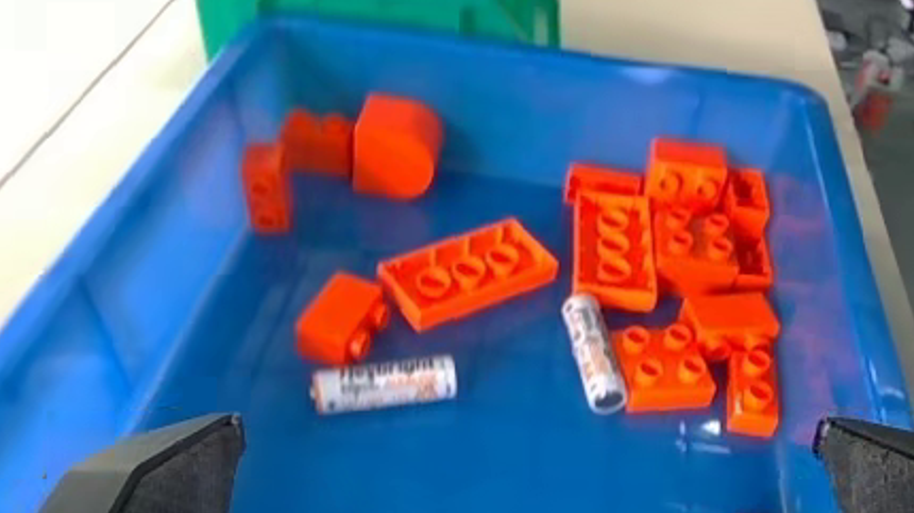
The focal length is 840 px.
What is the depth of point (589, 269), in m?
0.31
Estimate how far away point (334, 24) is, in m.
0.33
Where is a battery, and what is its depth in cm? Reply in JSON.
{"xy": [409, 382], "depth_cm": 26.6}
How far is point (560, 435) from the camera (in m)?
0.27
